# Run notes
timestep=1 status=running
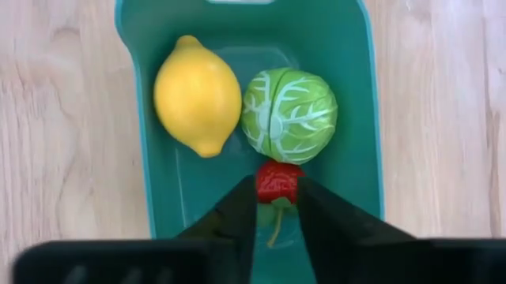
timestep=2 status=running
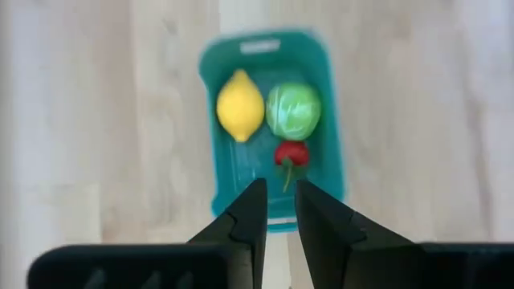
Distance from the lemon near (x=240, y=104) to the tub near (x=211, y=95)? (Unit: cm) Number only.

2.9

